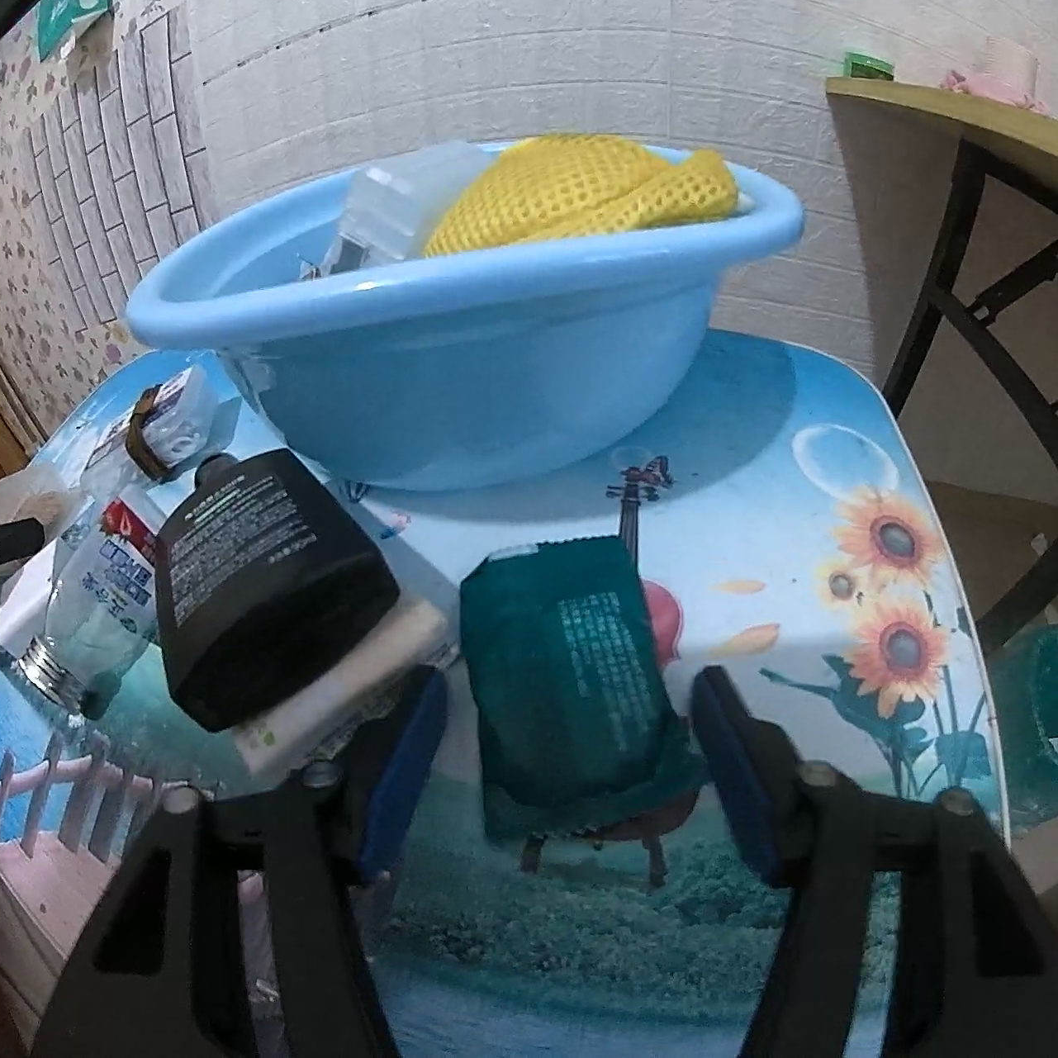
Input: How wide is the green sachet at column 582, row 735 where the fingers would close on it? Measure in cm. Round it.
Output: 5 centimetres wide.
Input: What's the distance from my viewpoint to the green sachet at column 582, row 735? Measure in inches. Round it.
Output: 4 inches from the camera.
